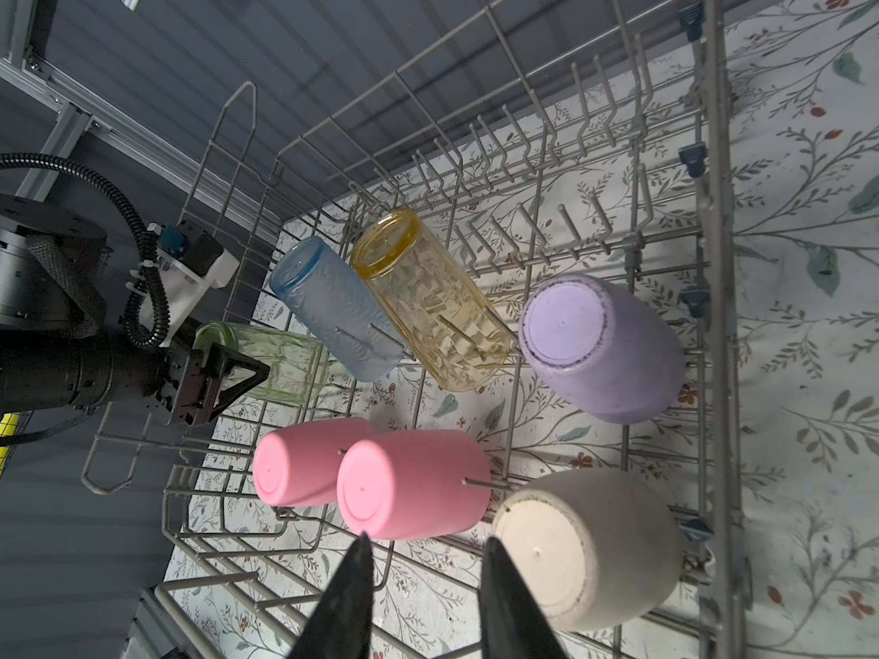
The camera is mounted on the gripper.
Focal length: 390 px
The lateral offset of the beige cup near (586, 528) from the gripper fingertips is 6.7 cm to the right.
The beige cup near (586, 528) lies ahead of the gripper tips, along the gripper axis, by 5.3 cm.
